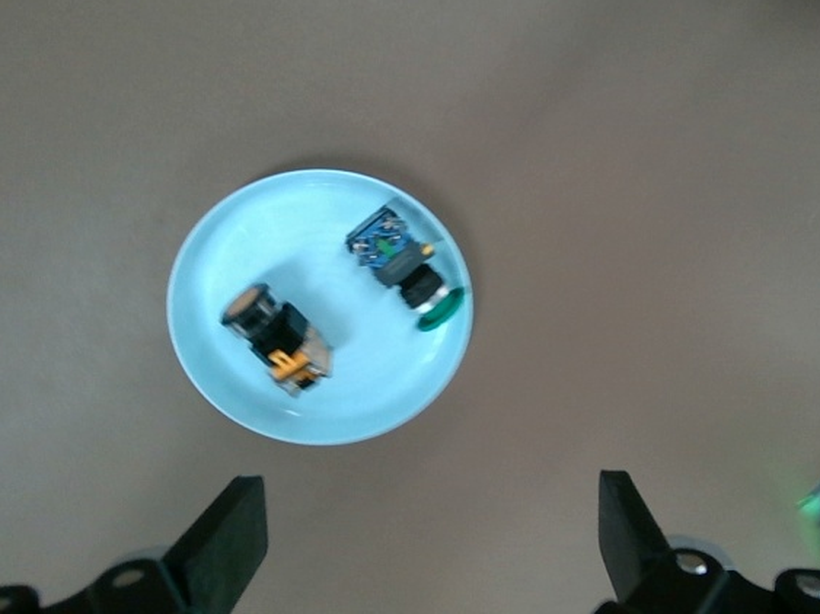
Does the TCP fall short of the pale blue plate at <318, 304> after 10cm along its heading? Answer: Yes
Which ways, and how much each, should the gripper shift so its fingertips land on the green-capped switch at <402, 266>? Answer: Left by 3.1cm; up by 4.9cm; forward by 18.2cm
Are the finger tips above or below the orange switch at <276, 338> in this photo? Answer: Below
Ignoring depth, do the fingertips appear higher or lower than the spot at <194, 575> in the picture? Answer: Higher
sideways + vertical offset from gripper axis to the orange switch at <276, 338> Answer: Left by 10.5cm; up by 0.8cm
